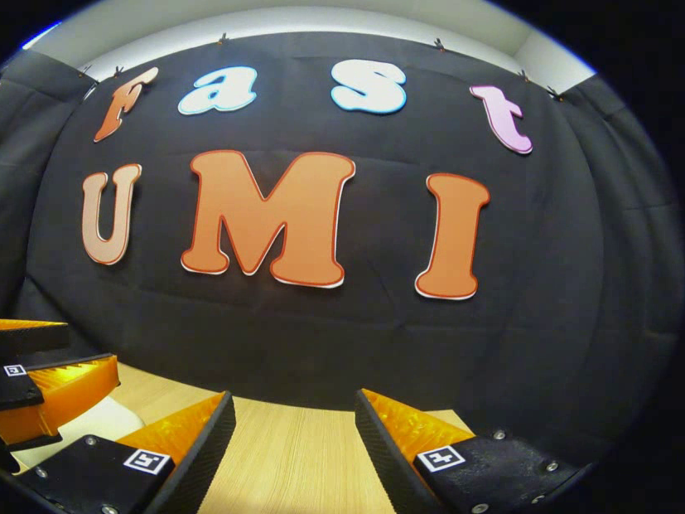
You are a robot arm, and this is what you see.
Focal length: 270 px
<question>Which sits in front relative to the camera, the spot at pixel [227, 242] or the spot at pixel [230, 497]?</question>
<answer>the spot at pixel [230, 497]</answer>
<question>Checking: how far is the spot at pixel [113, 273] from my camera right now?</question>
<answer>49.6 centimetres</answer>
<question>How long would a straight line from the spot at pixel [74, 315] to the spot at pixel [402, 420] be?</question>
<answer>88.0 centimetres</answer>
<question>For this photo, is the spot at pixel [402, 420] or the spot at pixel [390, 260] closer to the camera?</question>
<answer>the spot at pixel [402, 420]</answer>
